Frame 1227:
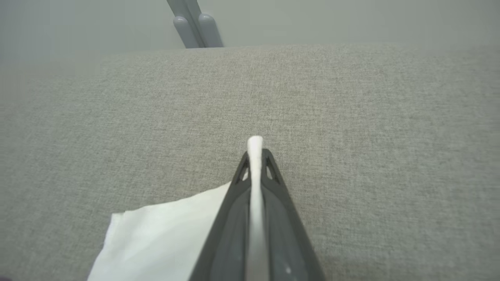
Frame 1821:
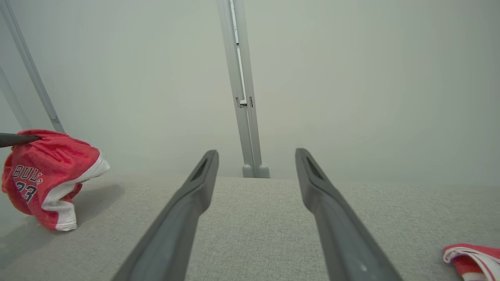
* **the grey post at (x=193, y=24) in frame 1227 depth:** 47.6 centimetres
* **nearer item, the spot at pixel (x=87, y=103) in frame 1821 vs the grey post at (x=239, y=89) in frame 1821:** The grey post at (x=239, y=89) in frame 1821
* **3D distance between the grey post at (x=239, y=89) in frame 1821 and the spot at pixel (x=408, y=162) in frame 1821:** 59.2 centimetres
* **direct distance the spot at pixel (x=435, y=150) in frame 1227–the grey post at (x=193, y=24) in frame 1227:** 53.2 centimetres
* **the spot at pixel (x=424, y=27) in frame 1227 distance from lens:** 37.9 centimetres
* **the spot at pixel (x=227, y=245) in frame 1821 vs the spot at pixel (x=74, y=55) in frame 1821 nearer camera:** The spot at pixel (x=227, y=245) in frame 1821
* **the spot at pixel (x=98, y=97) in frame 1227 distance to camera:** 19.2 centimetres
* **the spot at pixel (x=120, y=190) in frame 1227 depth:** 13.7 centimetres
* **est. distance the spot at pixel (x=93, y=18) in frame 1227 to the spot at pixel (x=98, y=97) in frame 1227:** 49.7 centimetres
